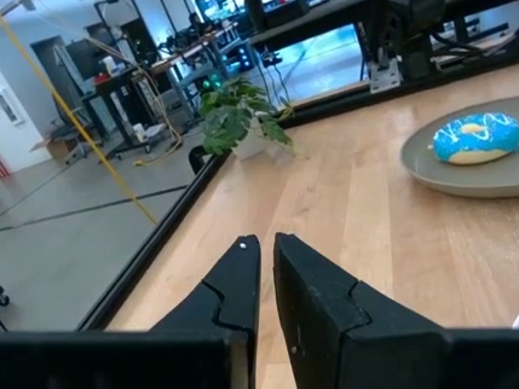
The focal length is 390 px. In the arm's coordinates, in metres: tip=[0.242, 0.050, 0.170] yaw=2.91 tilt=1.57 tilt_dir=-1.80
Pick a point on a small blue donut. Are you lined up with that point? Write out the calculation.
Small blue donut: at (479, 137)
Spot straight below the gripper: below the picture
Gap right in the picture ~ 0.213 m
Gap up in the picture ~ 0.291 m
Picture right, in the arm's axes = (cos(yaw), sin(yaw)) = (cos(2.91), sin(2.91)) = (-0.973, 0.230)
Picture up, in the arm's axes = (-sin(yaw), cos(yaw)) = (-0.230, -0.973)
Move = gap right * picture right + gap up * picture up = 0.213 * (-0.973, 0.230) + 0.291 * (-0.230, -0.973) = (-0.274, -0.234) m
Target = tip + move = (0.242, 0.050) + (-0.274, -0.234) = (-0.032, -0.184) m
Length of the move = sqrt((-0.274)**2 + (-0.234)**2) = 0.360 m
Lined up (within 0.02 m)? 0.360 >= 0.02, so no
